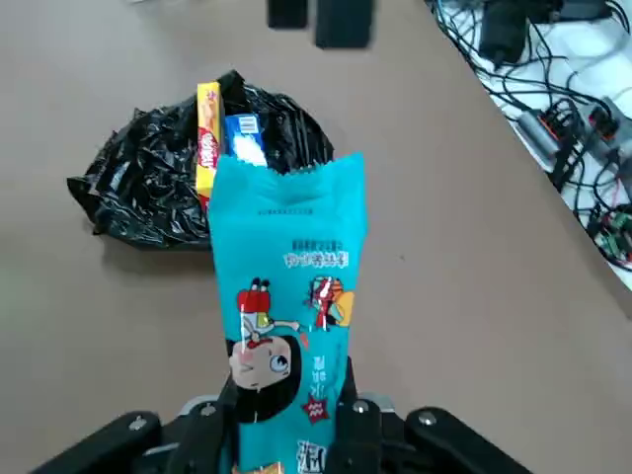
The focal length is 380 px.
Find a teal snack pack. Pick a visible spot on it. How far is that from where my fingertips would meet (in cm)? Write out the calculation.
Where the fingertips would meet: pixel (296, 372), depth ≈ 15.6 cm
Teal snack pack: pixel (288, 232), depth ≈ 11.4 cm
Ahead = object depth - fingertip depth = 11.4 - 15.6 = -4.2 cm
Right of the fingertips ≈ 0.0 cm
Down from the fingertips ≈ -5.6 cm
Straight-line distance = sqrt(ahead^2 + right^2 + down^2) = sqrt((-4.2)^2 + 0.0^2 + (-5.6)^2) = 7.0 cm
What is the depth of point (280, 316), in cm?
11.5
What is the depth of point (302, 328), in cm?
11.5
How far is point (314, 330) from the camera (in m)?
0.116
